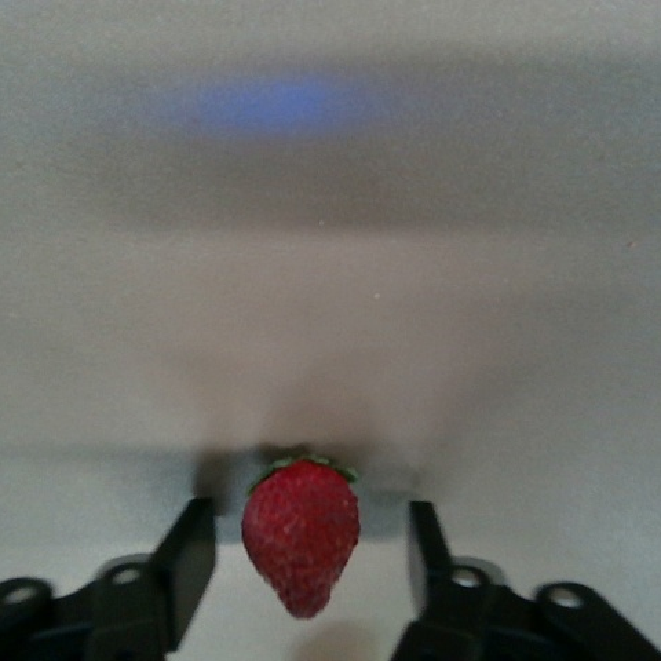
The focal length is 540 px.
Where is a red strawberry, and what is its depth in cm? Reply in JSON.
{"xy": [302, 510], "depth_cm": 12.7}
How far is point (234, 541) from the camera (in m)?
0.16
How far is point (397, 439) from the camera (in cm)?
14.3
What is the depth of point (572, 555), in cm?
17.0
